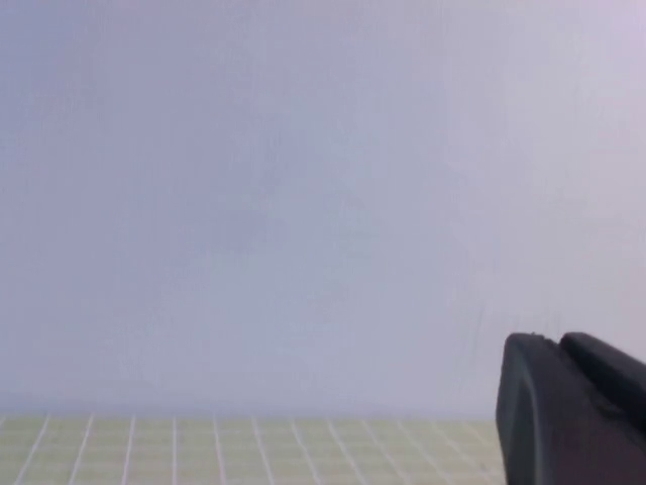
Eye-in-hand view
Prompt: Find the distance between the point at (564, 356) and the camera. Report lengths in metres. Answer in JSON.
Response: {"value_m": 0.101}

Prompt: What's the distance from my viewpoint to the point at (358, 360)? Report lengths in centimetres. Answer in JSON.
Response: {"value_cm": 79.6}

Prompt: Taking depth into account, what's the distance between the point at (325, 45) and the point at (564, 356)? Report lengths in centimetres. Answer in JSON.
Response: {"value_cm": 64.3}

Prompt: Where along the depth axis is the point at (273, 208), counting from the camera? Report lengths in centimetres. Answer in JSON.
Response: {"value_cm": 72.7}

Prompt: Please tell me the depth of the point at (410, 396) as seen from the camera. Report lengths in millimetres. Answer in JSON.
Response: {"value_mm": 821}

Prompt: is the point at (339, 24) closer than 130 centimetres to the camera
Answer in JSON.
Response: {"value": true}

